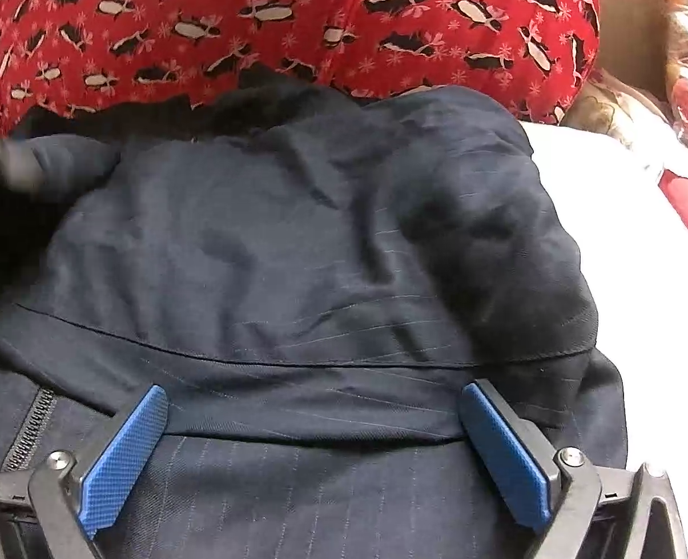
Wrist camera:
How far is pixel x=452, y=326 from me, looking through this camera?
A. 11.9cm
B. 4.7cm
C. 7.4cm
A. 11.9cm
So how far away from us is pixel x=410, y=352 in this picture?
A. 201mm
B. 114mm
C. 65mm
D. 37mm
B. 114mm
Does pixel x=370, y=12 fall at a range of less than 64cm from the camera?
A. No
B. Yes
B. Yes
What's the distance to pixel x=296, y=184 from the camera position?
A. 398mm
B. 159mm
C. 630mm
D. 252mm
B. 159mm
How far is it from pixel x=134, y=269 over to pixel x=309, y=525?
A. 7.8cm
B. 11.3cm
B. 11.3cm
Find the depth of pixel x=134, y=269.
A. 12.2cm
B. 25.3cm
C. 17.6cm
A. 12.2cm
